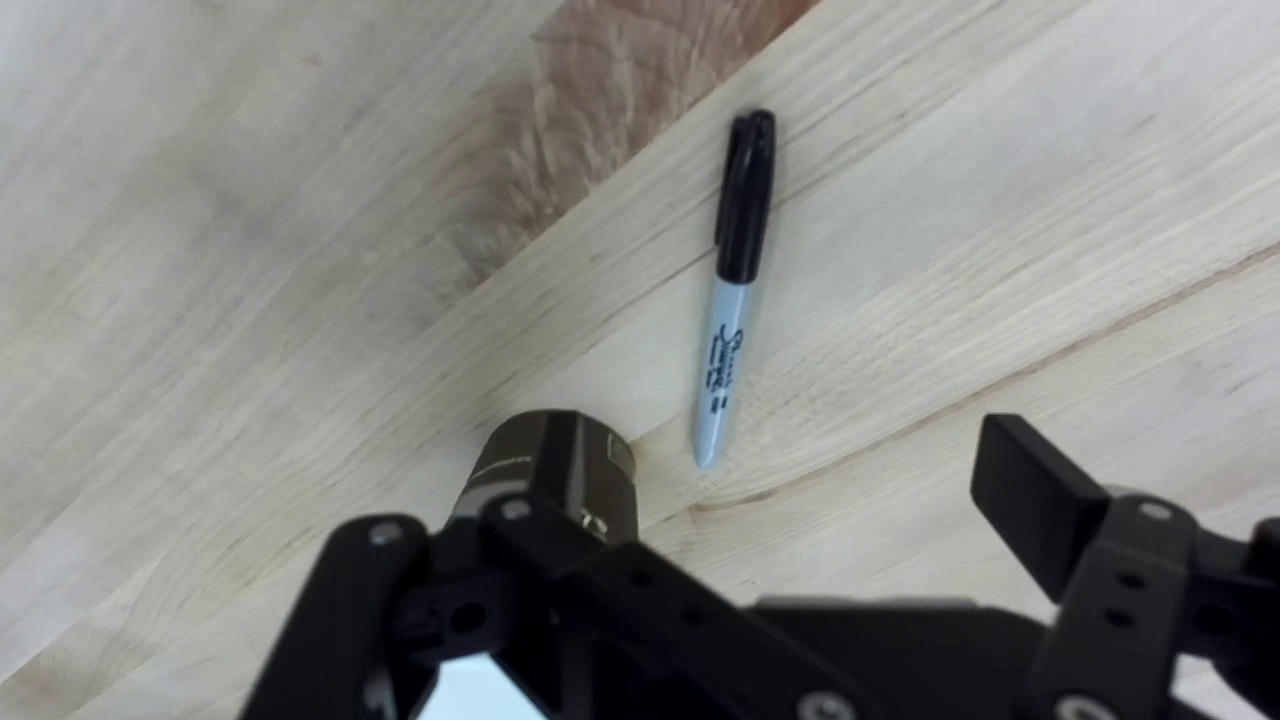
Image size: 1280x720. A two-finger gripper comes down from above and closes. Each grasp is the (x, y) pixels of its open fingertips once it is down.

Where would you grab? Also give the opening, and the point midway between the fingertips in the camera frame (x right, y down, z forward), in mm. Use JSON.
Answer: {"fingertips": [[676, 300], [782, 308]], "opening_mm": 34, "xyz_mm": [27, -19, 238]}

